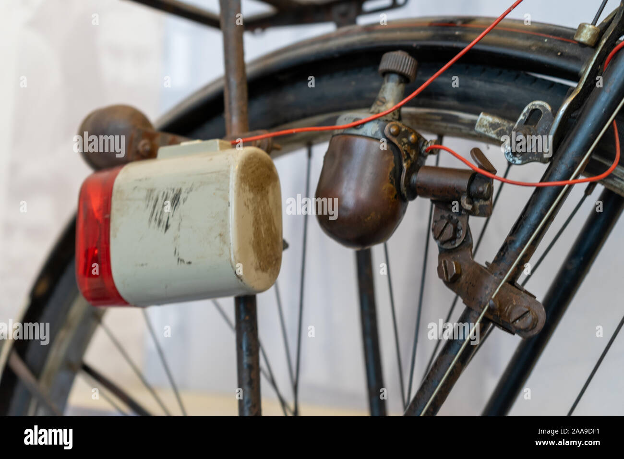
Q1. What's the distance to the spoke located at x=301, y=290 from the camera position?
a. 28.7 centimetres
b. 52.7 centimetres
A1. b.

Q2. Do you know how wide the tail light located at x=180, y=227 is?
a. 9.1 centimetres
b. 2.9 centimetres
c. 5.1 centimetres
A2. a.

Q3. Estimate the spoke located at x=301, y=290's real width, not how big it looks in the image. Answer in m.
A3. 0.002 metres

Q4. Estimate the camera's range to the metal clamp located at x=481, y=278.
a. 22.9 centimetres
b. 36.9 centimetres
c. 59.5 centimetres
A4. b.

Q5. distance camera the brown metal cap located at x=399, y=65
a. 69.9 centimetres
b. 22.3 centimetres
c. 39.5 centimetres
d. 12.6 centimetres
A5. c.

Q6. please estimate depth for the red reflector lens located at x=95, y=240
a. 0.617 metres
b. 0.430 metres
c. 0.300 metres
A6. b.

